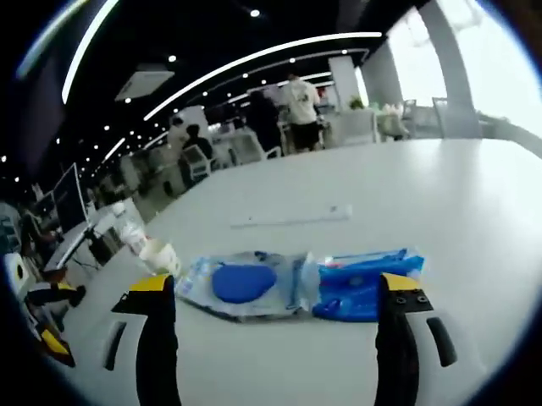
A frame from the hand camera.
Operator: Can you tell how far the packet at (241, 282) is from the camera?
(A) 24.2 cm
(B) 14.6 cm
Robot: (A) 24.2 cm
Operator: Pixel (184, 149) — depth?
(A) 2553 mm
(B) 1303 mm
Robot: (A) 2553 mm
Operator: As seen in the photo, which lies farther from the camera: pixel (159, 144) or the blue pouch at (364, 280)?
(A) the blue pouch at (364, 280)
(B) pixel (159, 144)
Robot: (B) pixel (159, 144)
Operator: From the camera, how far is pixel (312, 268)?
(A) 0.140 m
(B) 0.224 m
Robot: (B) 0.224 m
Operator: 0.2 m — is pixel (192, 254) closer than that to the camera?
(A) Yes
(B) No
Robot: (B) No
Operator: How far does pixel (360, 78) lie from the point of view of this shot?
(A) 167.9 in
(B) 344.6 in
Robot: (A) 167.9 in
